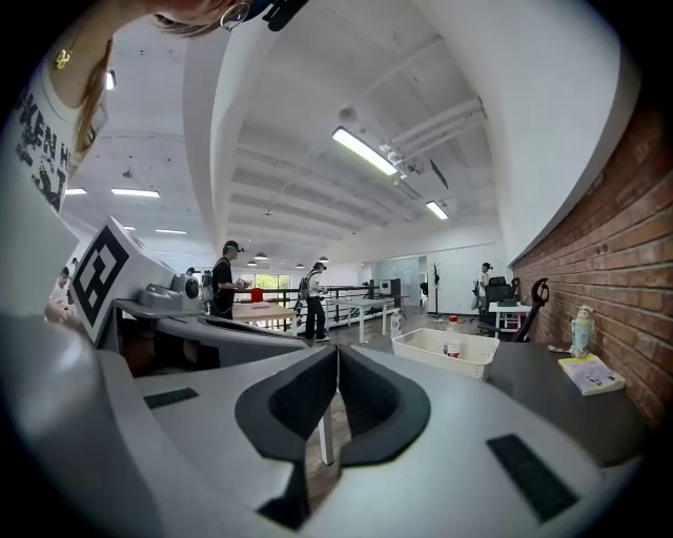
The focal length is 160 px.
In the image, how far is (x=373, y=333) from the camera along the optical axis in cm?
343.6

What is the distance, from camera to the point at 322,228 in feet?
20.976

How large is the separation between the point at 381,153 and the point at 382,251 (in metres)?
4.702

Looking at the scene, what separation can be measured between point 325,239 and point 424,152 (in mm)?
5311

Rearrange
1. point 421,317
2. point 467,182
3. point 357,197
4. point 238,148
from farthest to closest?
point 421,317, point 357,197, point 467,182, point 238,148

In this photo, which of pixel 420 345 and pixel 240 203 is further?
pixel 240 203

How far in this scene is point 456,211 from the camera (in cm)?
409.4

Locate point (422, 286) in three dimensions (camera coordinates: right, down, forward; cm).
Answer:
(294.8, 67.9, 526.6)

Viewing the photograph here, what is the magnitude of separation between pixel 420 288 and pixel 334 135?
5.362 meters

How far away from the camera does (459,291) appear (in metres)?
4.182

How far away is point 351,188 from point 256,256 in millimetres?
4675

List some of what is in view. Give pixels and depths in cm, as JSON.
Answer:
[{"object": "box", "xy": [444, 350], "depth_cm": 52.4}]

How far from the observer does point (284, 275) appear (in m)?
6.627

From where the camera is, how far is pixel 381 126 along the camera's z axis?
1738 mm

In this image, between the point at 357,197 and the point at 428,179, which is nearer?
the point at 428,179

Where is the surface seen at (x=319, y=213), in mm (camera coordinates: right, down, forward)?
(-728, -1925, 5508)

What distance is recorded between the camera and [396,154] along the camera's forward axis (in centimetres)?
179.6

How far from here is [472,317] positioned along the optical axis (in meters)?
3.659
